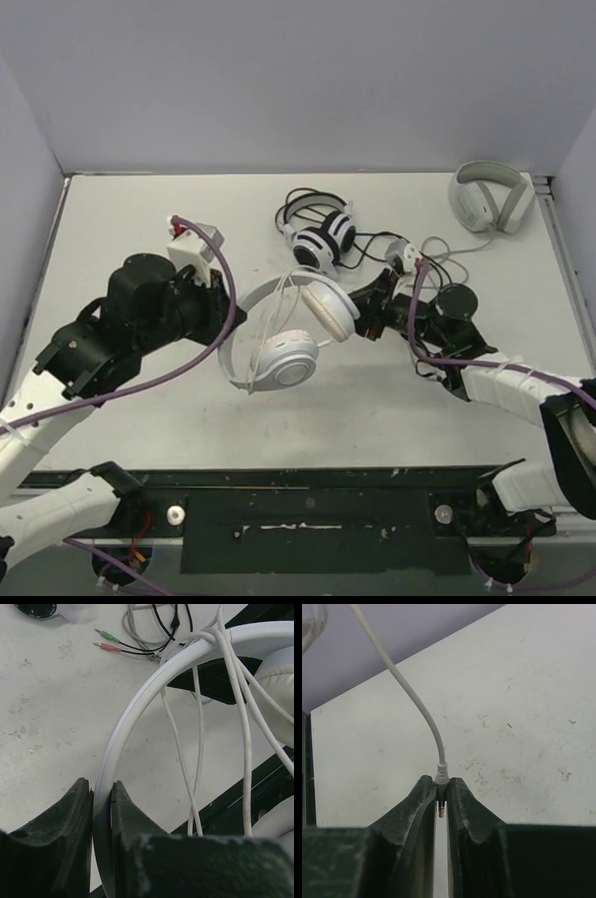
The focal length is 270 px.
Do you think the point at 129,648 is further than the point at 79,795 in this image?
Yes

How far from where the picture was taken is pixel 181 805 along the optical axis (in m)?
0.470

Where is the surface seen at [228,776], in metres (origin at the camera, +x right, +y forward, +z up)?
(0.152, 0.525, -0.048)

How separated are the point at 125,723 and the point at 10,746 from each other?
302 millimetres

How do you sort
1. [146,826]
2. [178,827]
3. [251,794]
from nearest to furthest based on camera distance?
1. [146,826]
2. [178,827]
3. [251,794]

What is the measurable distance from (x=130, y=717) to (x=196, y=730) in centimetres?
39.8

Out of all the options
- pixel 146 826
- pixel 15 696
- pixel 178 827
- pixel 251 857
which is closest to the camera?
pixel 251 857

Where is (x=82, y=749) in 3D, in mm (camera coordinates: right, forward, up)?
(-102, 407, 3)

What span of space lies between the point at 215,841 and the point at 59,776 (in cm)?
37.8

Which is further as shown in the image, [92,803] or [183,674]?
[183,674]

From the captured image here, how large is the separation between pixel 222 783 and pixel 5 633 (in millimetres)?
450

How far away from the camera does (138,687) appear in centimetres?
47.0

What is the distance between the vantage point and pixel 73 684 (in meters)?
0.418

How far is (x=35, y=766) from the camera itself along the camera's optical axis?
1.219 ft

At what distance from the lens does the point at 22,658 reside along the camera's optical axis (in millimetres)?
387

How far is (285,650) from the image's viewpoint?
0.137 m

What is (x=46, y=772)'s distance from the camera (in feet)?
1.236

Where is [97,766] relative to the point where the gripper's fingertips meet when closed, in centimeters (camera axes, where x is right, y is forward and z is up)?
(-5.3, 26.7, -0.6)

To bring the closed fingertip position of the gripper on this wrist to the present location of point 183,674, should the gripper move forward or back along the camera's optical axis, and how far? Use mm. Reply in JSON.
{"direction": "forward", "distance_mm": 101}

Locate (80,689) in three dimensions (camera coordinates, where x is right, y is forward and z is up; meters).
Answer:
(-0.109, 0.421, 0.100)

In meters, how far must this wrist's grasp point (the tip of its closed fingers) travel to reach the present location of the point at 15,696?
0.301

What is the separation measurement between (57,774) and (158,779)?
170 millimetres

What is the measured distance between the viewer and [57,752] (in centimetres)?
38.9

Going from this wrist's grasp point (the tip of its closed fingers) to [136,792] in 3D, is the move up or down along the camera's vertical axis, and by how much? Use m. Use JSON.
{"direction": "down", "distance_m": 0.050}

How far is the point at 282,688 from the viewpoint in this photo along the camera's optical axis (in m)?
0.134

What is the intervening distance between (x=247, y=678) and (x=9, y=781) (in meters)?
0.334

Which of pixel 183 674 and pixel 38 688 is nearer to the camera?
pixel 183 674
